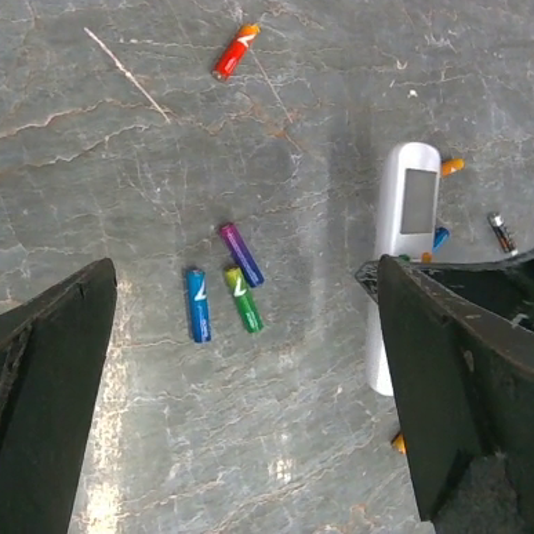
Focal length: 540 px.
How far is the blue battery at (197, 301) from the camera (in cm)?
32.1
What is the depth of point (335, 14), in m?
0.393
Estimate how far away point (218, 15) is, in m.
0.343
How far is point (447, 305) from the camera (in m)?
0.114
